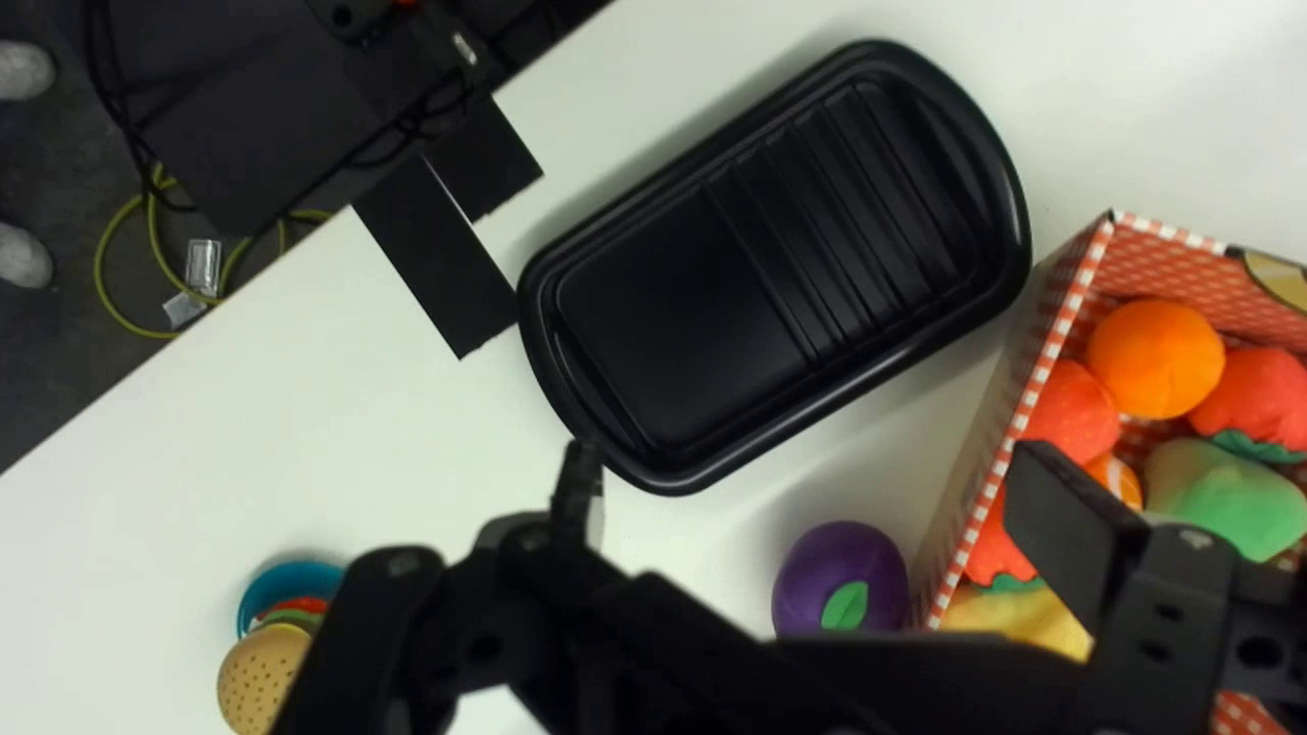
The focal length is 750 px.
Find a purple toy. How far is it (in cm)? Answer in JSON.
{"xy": [842, 578], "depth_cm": 37.4}
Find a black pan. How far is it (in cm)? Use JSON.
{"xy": [706, 264], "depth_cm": 41.1}
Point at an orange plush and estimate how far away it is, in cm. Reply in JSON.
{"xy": [1156, 357], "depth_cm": 34.2}
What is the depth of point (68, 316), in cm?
151.6
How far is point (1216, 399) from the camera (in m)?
0.35
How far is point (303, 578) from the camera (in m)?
0.45
